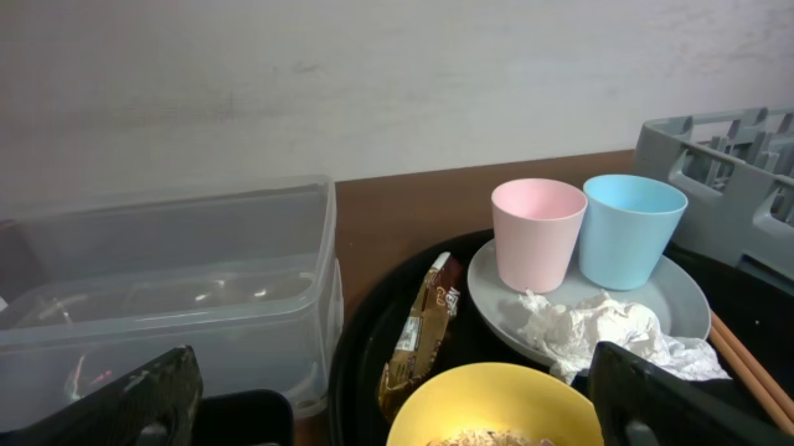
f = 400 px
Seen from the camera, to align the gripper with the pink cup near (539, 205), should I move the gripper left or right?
right
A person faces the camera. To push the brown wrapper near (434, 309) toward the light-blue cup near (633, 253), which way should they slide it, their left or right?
left
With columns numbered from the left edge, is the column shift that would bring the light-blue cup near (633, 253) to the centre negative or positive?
negative
